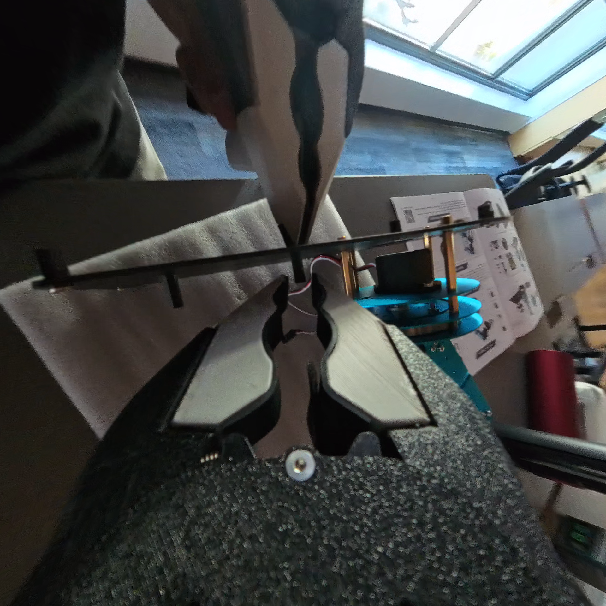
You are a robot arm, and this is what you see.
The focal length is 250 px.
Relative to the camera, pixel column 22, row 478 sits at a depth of 14.4cm.
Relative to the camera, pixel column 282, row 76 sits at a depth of 11.0cm.
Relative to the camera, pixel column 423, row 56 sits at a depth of 216.4cm.
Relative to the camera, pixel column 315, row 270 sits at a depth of 27.0cm.
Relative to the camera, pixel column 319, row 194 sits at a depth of 13.5cm.
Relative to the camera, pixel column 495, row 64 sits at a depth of 264.7cm.
